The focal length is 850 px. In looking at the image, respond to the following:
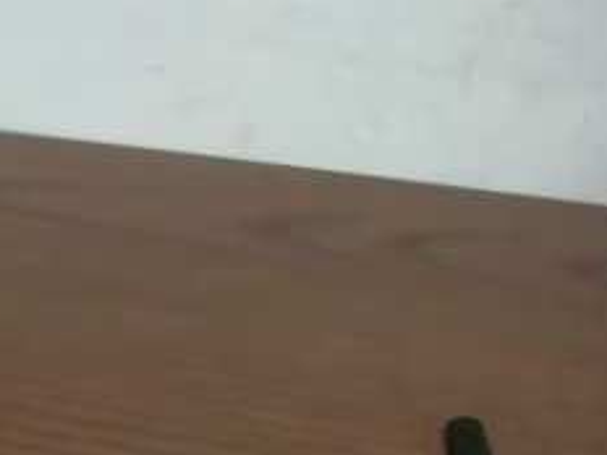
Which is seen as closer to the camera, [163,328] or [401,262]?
[163,328]

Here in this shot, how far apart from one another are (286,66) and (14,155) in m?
0.198

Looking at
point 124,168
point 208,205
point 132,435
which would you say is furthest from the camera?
point 124,168

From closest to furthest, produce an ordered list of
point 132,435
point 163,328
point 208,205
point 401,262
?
point 132,435
point 163,328
point 401,262
point 208,205

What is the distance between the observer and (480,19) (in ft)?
1.870

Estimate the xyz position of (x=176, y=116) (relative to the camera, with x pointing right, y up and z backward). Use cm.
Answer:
(-9.1, 7.8, -61.6)

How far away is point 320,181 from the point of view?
604 mm

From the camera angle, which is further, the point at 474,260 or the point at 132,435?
the point at 474,260

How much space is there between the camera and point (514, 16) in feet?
1.862

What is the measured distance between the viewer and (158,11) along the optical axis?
0.585 meters

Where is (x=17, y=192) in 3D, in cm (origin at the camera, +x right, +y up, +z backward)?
(-18.4, 2.2, -54.6)

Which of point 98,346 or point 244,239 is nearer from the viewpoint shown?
point 98,346

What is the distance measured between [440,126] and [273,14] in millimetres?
138

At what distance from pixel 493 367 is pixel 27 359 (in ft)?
0.748

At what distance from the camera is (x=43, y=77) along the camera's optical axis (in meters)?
0.611

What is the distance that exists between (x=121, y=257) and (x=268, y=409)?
153mm

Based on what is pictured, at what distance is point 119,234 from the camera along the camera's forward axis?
51.1 centimetres

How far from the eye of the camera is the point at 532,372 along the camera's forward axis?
0.425 metres

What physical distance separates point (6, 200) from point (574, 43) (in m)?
0.380

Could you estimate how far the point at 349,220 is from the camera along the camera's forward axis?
1.819ft

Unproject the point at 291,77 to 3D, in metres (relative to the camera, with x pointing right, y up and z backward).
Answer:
(-0.008, 0.102, -0.597)

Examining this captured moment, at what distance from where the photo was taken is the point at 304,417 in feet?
1.238

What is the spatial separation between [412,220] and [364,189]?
5.3 cm
